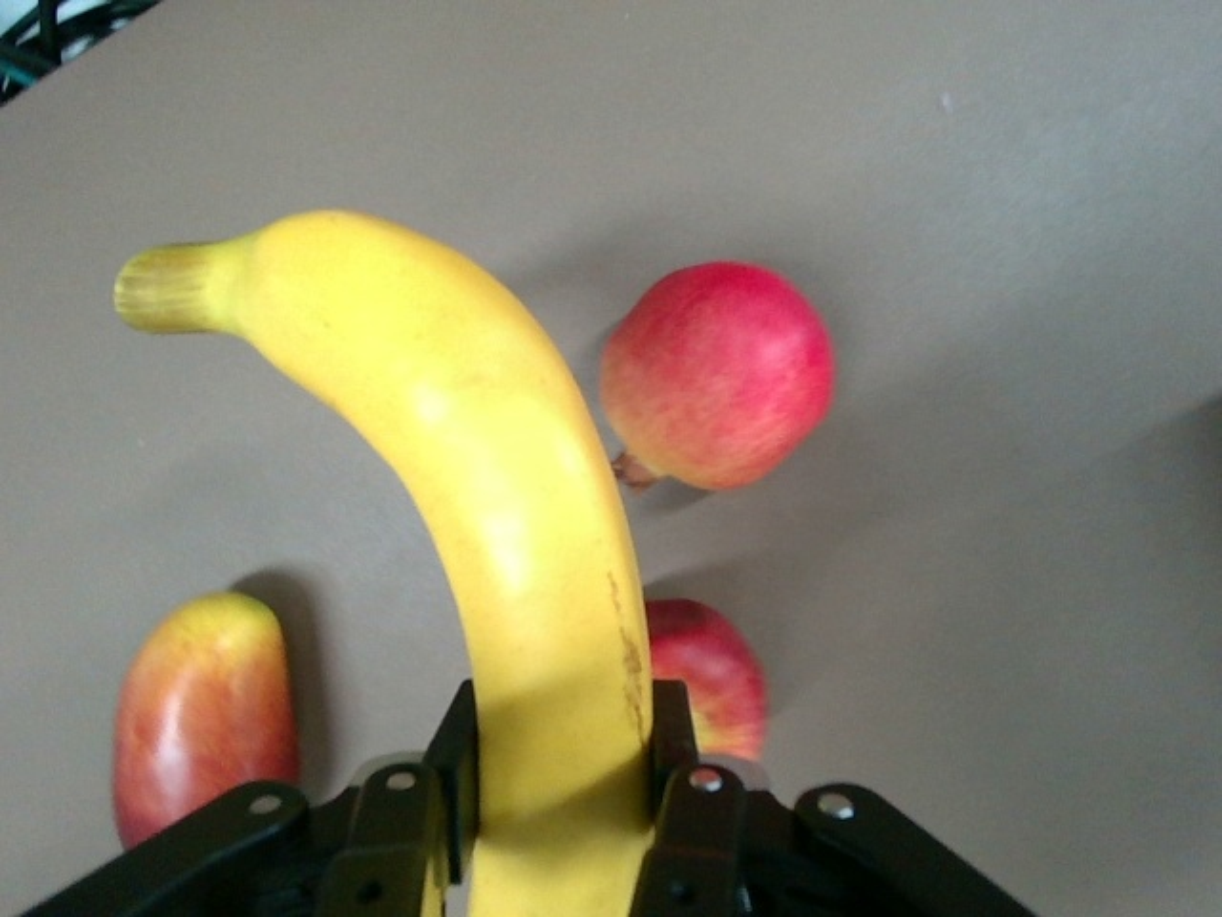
Estimate the camera-relative 3D coordinates of the apple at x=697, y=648. Units: cm. Axes: x right, y up, z backward.
Answer: (2.6, -5.9, -24.2)
The camera defines the axes x right, y up, z backward. What's the position of the banana relative to it in cm?
Answer: (-4.1, 2.5, -12.2)
